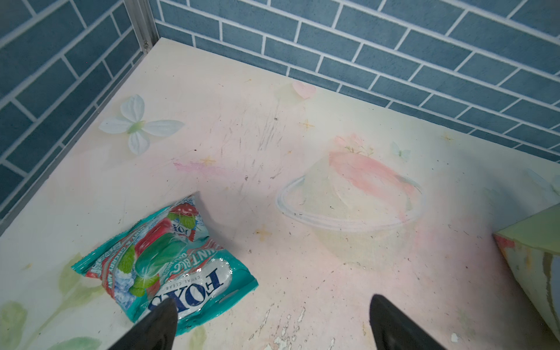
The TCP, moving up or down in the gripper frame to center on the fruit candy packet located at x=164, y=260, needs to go 5 centimeters down.
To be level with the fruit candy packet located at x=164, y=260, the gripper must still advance 8 centimeters.
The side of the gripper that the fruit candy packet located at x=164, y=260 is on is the left.
